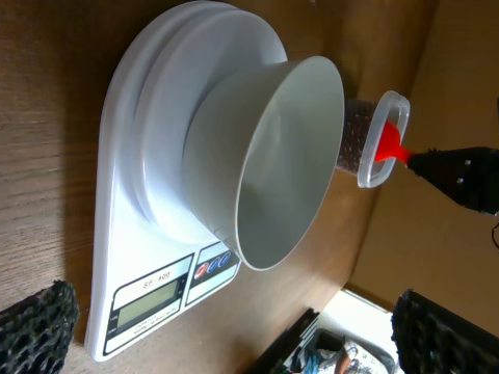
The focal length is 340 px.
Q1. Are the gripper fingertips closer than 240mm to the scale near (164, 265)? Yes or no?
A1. Yes

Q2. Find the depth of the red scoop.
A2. 437mm

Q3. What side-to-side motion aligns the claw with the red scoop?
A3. Right by 196mm

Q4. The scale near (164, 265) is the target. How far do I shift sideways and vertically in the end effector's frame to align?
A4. Left by 49mm, down by 71mm

